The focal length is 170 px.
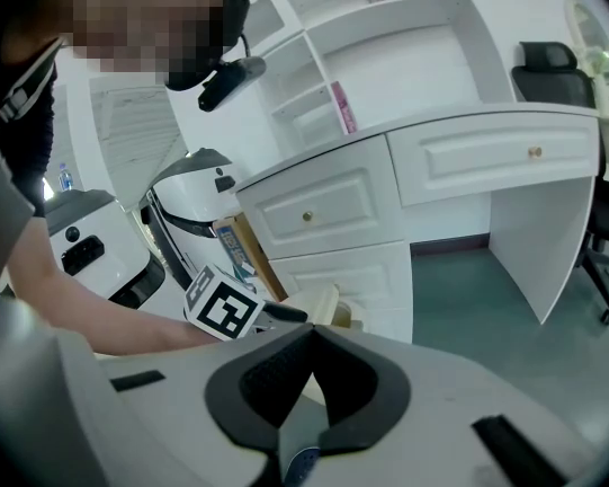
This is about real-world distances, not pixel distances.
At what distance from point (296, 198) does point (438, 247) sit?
1091 millimetres

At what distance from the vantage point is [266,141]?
1.026 meters

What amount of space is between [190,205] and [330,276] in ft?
2.676

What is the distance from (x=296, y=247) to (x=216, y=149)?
51.79 inches

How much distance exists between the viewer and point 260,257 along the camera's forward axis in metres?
0.675

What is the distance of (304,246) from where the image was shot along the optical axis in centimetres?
44.4

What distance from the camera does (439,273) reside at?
83.6 cm

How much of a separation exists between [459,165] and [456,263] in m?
0.927

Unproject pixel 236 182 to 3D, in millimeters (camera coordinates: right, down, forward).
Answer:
(-452, -406, 1050)

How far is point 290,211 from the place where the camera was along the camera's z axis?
40.4 cm

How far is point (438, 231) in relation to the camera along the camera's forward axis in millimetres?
757

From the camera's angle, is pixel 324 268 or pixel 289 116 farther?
pixel 289 116

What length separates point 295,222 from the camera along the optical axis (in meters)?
0.416

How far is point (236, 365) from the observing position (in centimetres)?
6.0

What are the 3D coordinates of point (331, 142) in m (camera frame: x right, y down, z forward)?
(0.051, -0.193, 0.292)

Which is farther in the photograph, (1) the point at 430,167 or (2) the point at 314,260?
(2) the point at 314,260

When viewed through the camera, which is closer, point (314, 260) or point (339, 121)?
point (314, 260)
